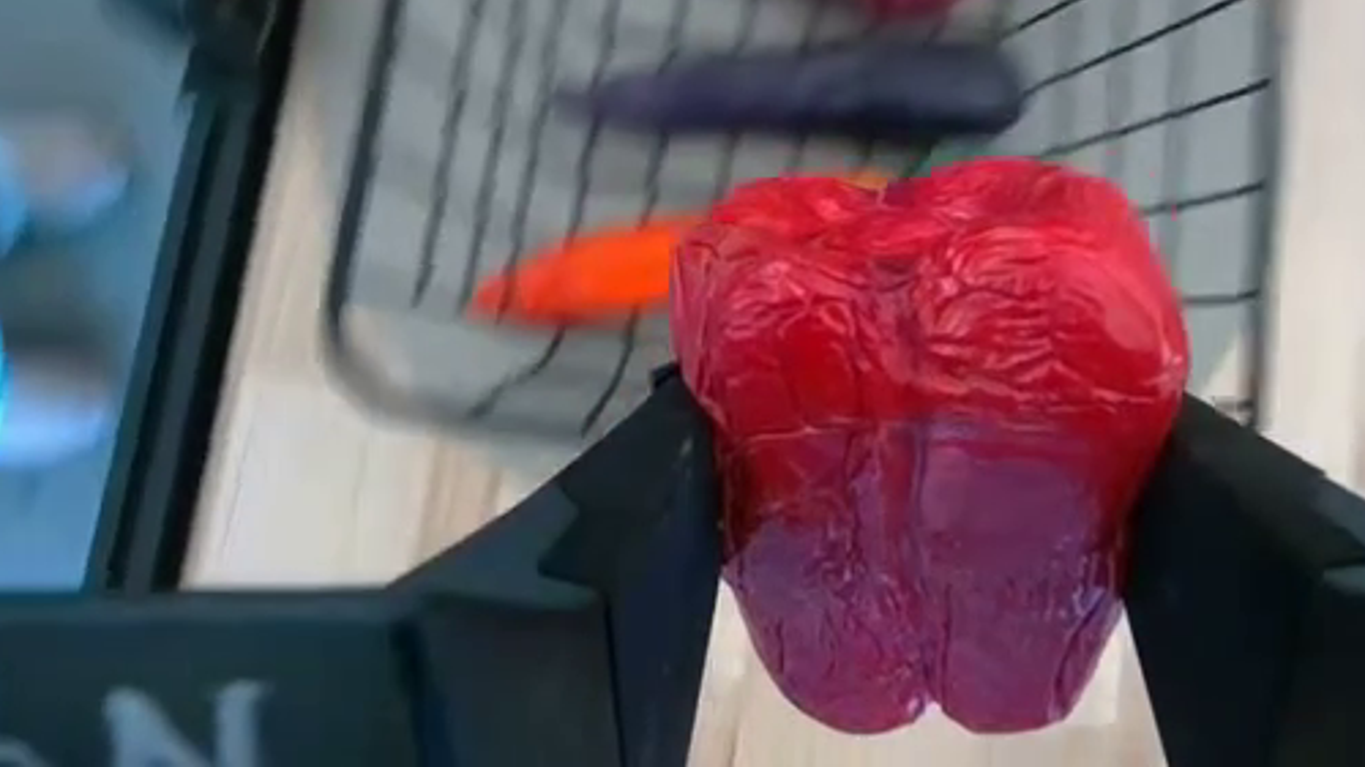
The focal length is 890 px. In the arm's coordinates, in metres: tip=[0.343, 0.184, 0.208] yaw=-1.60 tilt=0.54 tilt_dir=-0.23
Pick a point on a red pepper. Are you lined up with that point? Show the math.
Red pepper: at (929, 339)
Where the gripper would land: (879, 427)
Error right in the image ~ -0.001 m
Error up in the image ~ 0.008 m
Image right, in the arm's axes = (cos(yaw), sin(yaw)) = (cos(-1.60), sin(-1.60)) = (-0.029, -1.000)
Image up, in the arm's axes = (-sin(yaw), cos(yaw)) = (1.000, -0.029)
Move = error right * image right + error up * image up = -0.001 * (-0.029, -1.000) + 0.008 * (1.000, -0.029) = (0.008, 0.001) m
New position = tip + move = (0.343, 0.184) + (0.008, 0.001) = (0.351, 0.185) m
Length of the move = sqrt(0.008**2 + 0.001**2) = 0.008 m
Lined up (within 0.02 m)? 0.008 < 0.02, so yes
